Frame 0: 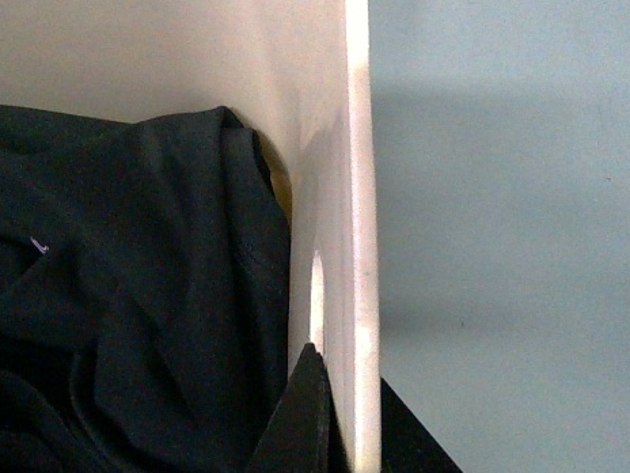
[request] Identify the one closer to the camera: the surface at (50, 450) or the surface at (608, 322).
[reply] the surface at (50, 450)
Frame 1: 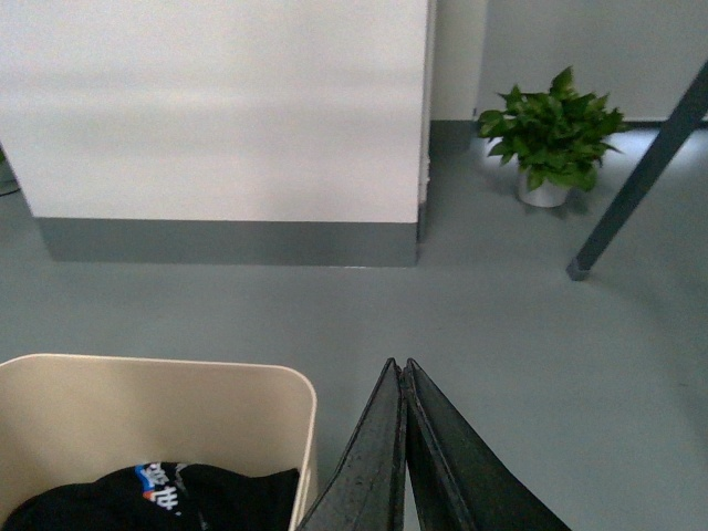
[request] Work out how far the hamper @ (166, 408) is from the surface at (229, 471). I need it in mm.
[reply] roughly 115 millimeters
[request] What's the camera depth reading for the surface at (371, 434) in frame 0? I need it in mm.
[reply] roughly 71 millimeters
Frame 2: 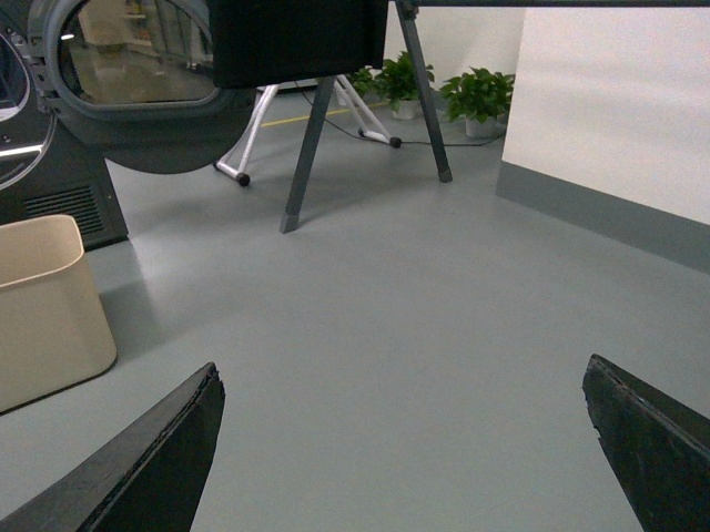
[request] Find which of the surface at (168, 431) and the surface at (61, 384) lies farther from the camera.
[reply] the surface at (61, 384)
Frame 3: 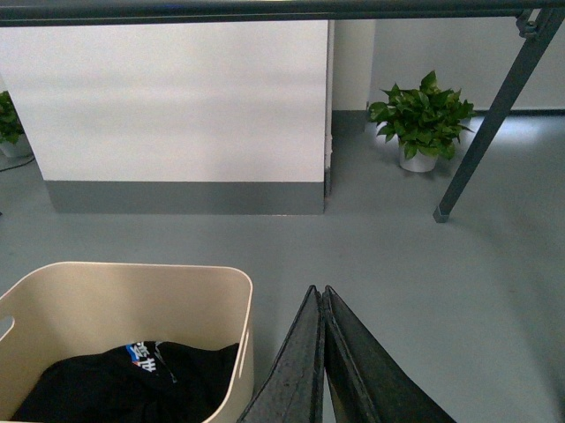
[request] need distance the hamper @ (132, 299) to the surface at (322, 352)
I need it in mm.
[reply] roughly 588 millimeters
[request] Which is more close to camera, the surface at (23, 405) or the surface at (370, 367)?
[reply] the surface at (370, 367)
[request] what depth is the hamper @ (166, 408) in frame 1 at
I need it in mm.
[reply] roughly 501 millimeters
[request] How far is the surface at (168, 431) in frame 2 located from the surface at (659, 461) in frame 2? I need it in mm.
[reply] roughly 86 millimeters
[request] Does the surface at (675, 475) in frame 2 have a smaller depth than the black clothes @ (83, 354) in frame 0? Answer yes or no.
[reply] yes
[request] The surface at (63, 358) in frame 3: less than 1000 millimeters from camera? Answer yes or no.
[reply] yes
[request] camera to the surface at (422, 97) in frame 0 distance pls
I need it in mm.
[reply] roughly 377 millimeters
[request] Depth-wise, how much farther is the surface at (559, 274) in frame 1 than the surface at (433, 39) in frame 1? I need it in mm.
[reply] roughly 204 millimeters
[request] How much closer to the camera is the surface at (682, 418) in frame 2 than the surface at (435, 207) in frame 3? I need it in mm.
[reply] 1090 millimeters
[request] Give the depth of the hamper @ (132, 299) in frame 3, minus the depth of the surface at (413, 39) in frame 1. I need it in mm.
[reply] -149 millimeters
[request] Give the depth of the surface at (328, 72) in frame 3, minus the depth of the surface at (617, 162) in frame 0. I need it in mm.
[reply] 534 millimeters
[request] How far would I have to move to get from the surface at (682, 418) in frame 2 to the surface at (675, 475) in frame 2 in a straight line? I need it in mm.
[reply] roughly 10 millimeters
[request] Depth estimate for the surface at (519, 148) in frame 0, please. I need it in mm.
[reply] roughly 373 millimeters
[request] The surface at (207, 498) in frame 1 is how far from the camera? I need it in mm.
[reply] roughly 513 millimeters
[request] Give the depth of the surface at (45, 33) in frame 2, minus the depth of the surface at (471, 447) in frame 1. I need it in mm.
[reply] 917 millimeters
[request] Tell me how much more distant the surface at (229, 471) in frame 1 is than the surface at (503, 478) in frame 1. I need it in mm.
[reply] roughly 474 millimeters
